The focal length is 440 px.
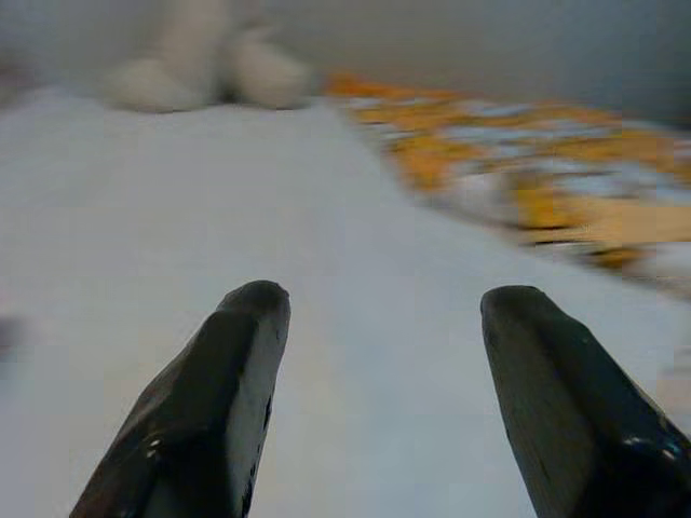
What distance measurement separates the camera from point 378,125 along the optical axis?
0.962 m

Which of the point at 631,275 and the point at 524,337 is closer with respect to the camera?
the point at 524,337

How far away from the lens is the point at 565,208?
21.33 inches

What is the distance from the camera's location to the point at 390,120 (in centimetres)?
100.1

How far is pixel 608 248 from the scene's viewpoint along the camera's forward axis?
483 mm

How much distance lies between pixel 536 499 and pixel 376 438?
0.776 ft

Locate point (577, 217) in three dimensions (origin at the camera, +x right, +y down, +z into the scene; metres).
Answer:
(0.274, -0.052, 0.529)

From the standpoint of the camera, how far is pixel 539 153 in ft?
2.749

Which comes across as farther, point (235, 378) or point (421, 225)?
point (421, 225)

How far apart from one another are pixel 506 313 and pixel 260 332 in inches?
2.02

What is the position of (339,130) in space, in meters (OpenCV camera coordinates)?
(-0.019, -0.272, 0.922)

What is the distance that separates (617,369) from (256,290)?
70 millimetres

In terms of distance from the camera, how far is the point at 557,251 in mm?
492

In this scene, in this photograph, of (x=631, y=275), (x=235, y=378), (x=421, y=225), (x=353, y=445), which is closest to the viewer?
(x=235, y=378)

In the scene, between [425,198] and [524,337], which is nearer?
[524,337]

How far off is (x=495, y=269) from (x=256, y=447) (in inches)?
16.50

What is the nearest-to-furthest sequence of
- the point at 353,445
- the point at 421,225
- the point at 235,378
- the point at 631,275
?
the point at 235,378 → the point at 353,445 → the point at 631,275 → the point at 421,225

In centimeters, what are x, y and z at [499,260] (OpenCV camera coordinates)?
(16.2, 0.0, 47.6)

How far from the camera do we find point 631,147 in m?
0.888

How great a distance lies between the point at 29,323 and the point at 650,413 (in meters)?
0.454

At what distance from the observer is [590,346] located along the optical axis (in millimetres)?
73

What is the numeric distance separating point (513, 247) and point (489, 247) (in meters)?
0.027

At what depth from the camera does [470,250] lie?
497mm
